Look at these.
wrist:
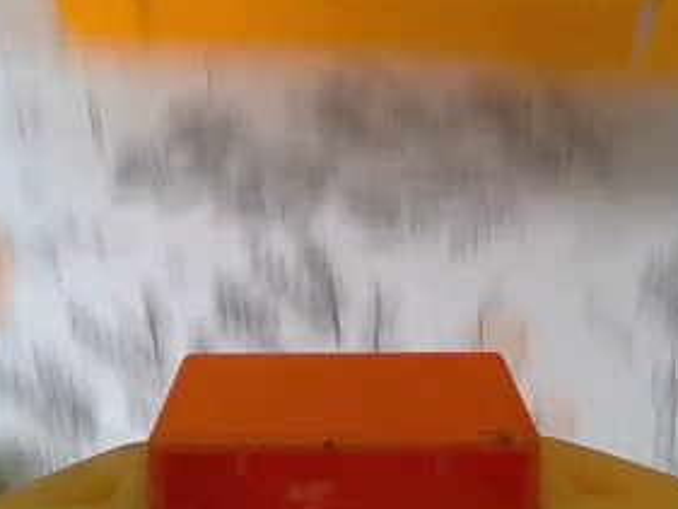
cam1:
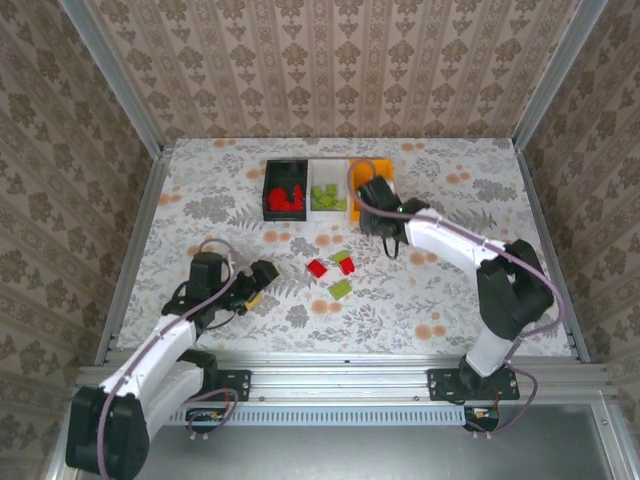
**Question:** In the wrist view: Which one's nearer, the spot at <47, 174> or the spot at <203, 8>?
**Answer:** spot at <203, 8>

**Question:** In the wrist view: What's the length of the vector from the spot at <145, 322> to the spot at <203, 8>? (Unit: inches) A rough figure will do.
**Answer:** 3

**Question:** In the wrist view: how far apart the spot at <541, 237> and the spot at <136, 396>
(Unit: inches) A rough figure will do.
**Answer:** 4

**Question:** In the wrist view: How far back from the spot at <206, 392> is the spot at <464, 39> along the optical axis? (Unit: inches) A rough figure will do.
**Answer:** 3

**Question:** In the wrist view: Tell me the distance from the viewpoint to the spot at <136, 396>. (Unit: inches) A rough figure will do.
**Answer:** 8

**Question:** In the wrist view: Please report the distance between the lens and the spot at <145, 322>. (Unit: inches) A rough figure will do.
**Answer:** 8

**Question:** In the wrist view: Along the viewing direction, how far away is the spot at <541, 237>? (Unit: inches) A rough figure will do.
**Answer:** 8

